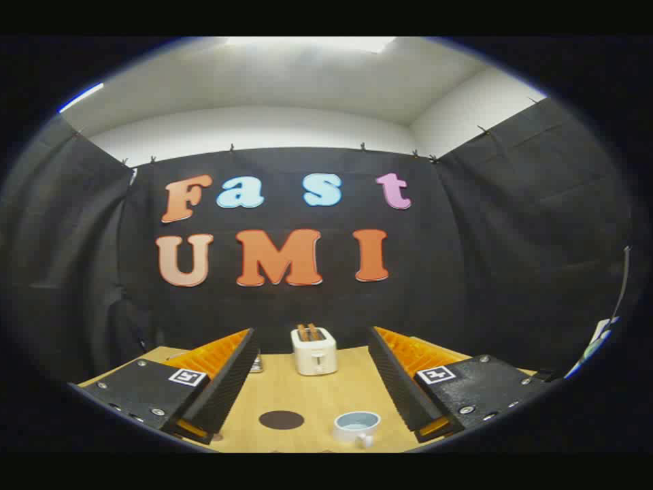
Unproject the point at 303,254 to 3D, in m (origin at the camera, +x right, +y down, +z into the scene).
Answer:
(-0.103, 0.051, 1.012)

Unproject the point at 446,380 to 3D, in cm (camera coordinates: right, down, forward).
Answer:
(5.1, 6.2, 6.4)

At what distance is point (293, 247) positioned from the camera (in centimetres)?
101.7

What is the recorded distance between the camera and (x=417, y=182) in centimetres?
119.0

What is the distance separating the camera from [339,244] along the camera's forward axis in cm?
103.8

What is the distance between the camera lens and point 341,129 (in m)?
1.50

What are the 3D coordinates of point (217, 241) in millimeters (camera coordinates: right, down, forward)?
(-522, -21, 982)

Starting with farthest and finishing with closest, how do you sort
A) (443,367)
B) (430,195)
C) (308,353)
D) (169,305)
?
(430,195)
(169,305)
(308,353)
(443,367)

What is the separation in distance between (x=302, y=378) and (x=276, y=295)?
1.488 ft

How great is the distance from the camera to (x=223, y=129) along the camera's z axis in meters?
1.31

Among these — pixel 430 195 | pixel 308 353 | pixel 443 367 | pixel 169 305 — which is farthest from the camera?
pixel 430 195

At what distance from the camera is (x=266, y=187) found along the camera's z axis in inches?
42.42

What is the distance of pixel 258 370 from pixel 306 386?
198 mm

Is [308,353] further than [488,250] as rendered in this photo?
No

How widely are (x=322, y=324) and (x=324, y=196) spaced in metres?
0.71

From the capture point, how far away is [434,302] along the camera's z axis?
1.03m

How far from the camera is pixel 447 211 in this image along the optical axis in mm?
1173

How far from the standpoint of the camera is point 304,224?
1.05 metres

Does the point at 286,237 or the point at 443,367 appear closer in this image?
the point at 443,367

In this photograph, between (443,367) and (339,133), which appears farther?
(339,133)

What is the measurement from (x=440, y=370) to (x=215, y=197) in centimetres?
119.3

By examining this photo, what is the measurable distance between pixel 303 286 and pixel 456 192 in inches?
42.12

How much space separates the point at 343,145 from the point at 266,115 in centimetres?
67.6
